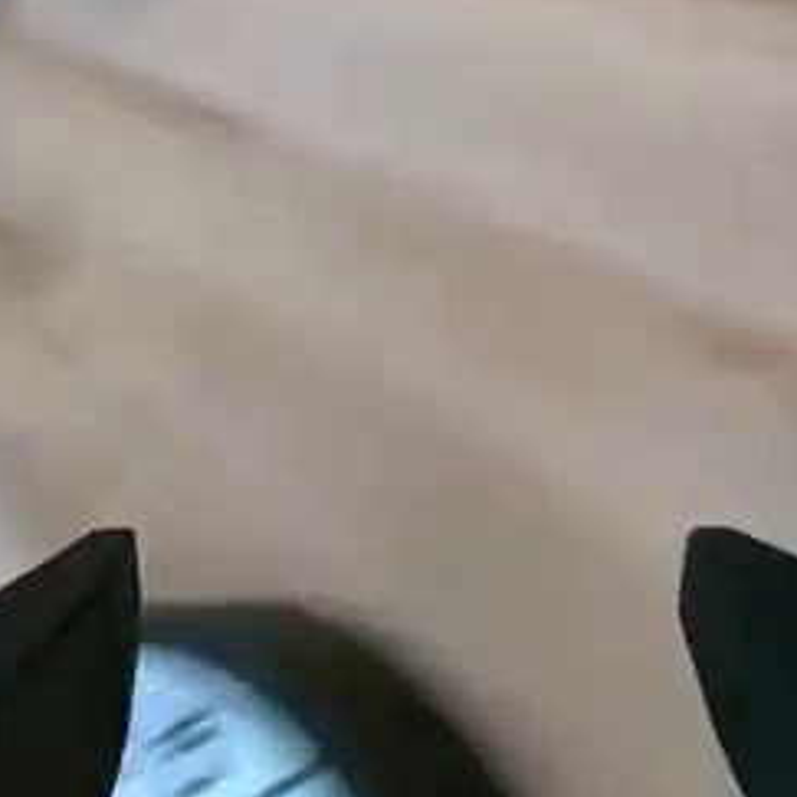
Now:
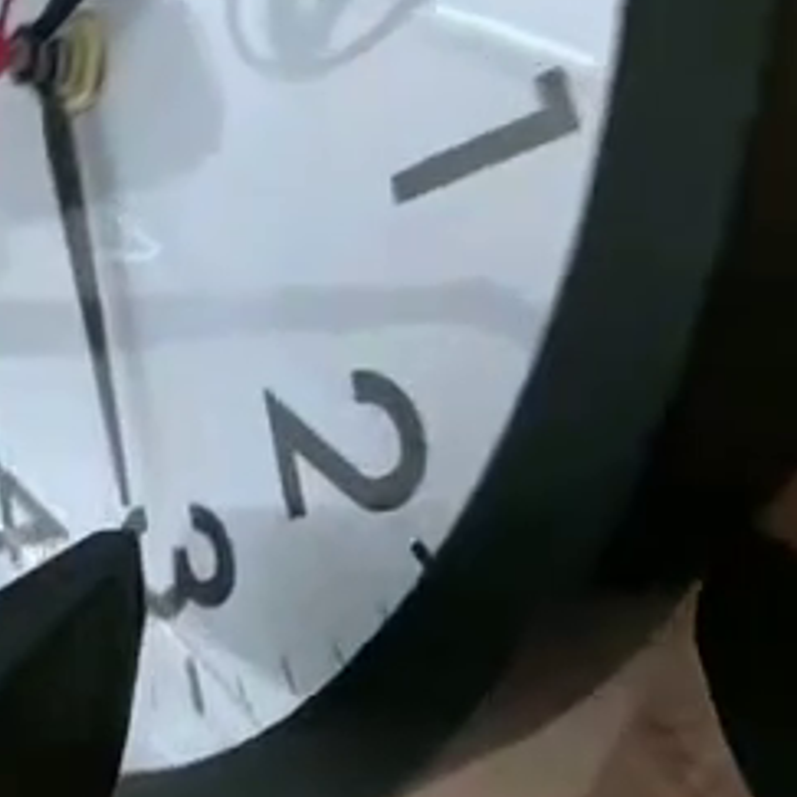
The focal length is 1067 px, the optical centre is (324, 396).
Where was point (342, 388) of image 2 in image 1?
out of view
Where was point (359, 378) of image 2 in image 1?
out of view
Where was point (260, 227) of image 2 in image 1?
out of view
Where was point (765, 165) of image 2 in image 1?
out of view
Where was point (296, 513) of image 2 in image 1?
out of view
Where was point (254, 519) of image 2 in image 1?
out of view
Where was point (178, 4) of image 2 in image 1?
out of view
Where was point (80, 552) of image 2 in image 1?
on the gripper
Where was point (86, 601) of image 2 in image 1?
on the gripper
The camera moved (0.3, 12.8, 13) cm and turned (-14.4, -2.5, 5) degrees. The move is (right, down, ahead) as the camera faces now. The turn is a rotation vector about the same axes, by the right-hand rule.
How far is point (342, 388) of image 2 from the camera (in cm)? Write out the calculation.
Same point in image 1: out of view, so can't triangulate
Estimated depth: about 11.8 cm
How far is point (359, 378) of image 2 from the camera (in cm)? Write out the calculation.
Same point in image 1: out of view, so can't triangulate
Estimated depth: about 11.6 cm
